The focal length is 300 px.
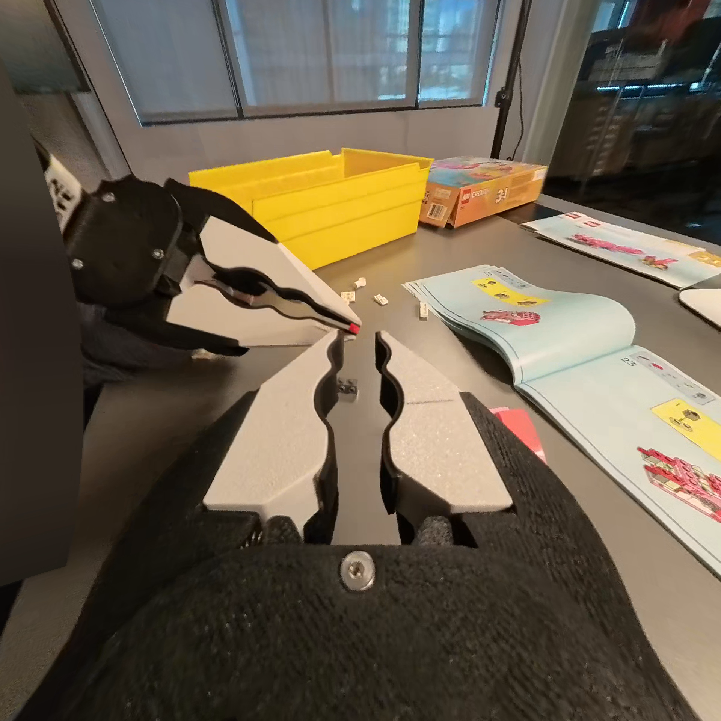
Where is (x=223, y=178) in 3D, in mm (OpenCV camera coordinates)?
(-201, -268, 444)

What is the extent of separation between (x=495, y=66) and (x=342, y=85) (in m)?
1.45

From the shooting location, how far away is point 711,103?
2.80 m

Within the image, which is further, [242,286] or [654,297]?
[654,297]

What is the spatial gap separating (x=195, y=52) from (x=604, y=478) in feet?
10.48

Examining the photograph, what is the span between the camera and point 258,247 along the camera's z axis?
16.8 centimetres

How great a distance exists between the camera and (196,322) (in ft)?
0.54

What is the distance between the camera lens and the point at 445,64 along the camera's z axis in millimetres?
2673

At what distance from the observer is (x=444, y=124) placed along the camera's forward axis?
2895 millimetres

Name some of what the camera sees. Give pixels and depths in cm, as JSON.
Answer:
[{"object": "orange box", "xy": [480, 195], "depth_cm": 49.1}, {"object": "red peg", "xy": [354, 328], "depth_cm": 17.4}, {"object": "yellow bin", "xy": [331, 210], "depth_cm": 36.9}, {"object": "open pale blue booklet", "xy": [546, 331], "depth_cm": 24.8}, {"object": "small dark grey brick", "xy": [348, 386], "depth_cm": 23.2}]

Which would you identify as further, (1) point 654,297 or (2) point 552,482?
(1) point 654,297

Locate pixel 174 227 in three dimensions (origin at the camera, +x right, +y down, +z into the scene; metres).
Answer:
(-0.101, -0.072, 0.164)

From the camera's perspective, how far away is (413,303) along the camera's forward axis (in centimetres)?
33.5

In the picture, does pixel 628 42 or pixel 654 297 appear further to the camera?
pixel 628 42

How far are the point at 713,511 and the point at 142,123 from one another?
323.5cm

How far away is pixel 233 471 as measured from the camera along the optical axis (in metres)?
0.07

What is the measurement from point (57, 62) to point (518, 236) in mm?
1561

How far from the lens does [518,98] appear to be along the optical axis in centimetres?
277.0
